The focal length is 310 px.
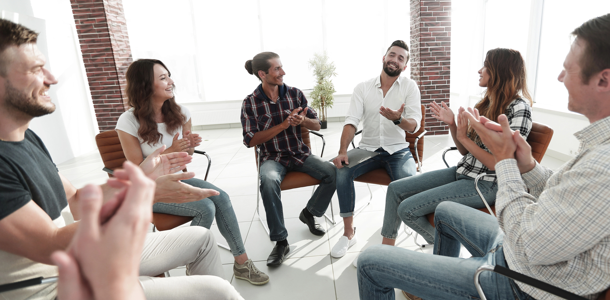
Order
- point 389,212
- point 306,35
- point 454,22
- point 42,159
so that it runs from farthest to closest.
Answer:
1. point 306,35
2. point 454,22
3. point 389,212
4. point 42,159

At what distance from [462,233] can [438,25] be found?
4612 mm

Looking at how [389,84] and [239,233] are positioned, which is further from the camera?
[389,84]

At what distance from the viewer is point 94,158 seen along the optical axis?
525 centimetres

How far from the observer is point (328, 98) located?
21.2ft

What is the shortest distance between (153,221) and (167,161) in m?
0.55

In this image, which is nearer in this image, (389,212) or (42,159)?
(42,159)

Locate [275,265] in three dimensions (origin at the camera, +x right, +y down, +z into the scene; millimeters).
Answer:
(-191, 739, 1982)

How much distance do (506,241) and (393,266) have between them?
0.37 meters

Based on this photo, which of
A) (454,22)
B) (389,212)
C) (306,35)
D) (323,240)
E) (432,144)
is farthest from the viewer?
(306,35)

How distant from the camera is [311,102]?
6.73 m

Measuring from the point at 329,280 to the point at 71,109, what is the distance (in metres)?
5.55

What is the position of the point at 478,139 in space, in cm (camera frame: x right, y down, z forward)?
(98, -6, 174)

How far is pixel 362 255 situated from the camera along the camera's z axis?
45.3 inches

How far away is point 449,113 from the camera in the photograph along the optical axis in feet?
5.79

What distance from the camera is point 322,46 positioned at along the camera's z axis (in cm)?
715

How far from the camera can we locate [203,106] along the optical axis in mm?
7152

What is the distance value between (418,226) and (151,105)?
1836 mm

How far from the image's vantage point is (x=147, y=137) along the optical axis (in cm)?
197

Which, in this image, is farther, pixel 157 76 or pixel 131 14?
pixel 131 14

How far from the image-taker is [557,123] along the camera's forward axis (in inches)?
148

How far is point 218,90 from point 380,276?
22.9 feet

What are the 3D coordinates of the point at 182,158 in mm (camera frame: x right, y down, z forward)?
(-527, 38, 1327)
